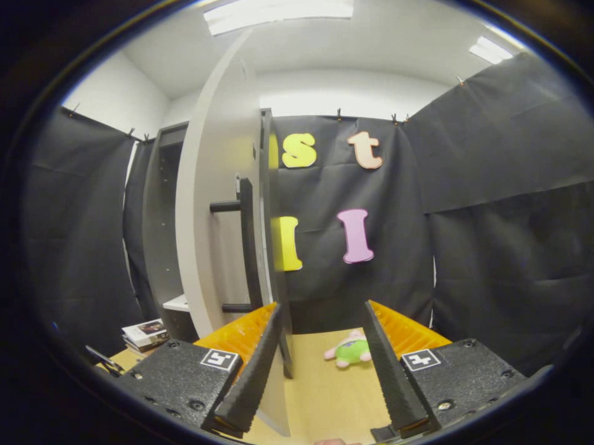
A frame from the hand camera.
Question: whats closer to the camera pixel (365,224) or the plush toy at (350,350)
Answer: It looks like the plush toy at (350,350) is nearer.

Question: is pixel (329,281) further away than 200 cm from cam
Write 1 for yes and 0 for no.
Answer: 0

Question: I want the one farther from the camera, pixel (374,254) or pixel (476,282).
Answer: Farther: pixel (374,254)

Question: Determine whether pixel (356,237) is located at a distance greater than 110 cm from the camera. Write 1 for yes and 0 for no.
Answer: 0

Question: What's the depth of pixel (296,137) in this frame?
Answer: About 92.6 cm.

